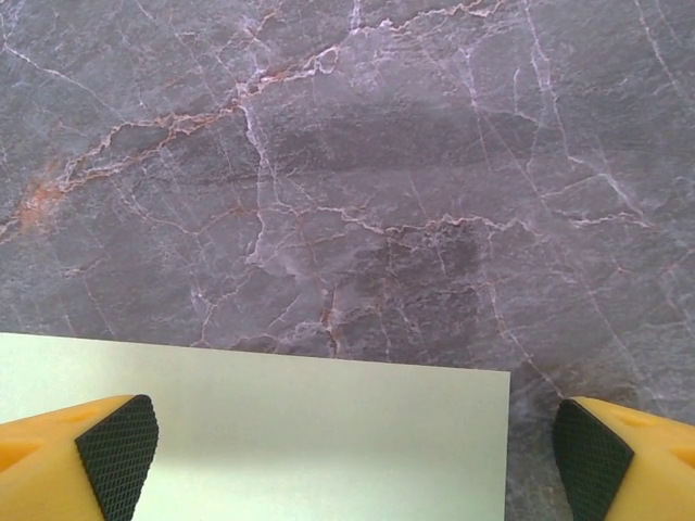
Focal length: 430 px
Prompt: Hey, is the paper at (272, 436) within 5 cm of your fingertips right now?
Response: Yes

